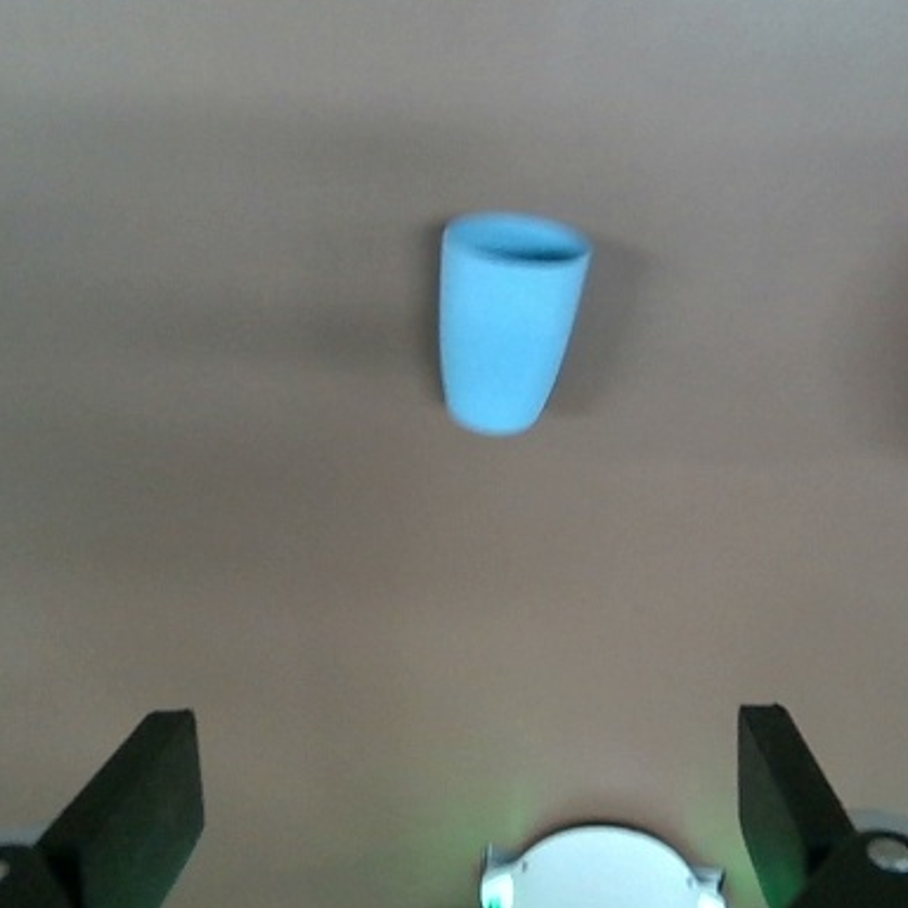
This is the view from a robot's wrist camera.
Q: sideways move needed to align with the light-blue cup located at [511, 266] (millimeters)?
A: 4 mm to the right
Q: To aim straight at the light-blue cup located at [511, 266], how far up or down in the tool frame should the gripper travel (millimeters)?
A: 85 mm up
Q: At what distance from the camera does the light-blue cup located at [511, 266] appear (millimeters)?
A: 458 mm
